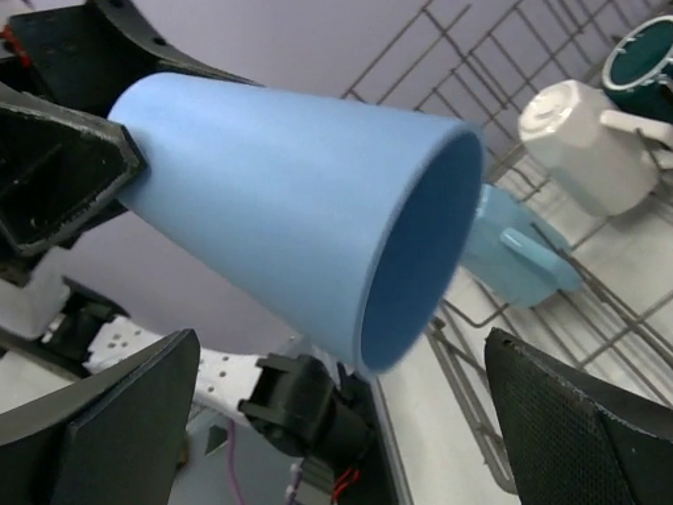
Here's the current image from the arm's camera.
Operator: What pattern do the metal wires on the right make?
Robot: An open grid
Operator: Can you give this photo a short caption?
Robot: A robot gripper holds up a light blue cup beside a wire rack of mugs.
Operator: The dark teal mug at (x=661, y=67): still ahead of the fingertips after they advance 0.2m in the direction they face?
Robot: yes
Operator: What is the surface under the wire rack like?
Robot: The rack sits on a plain white surface.
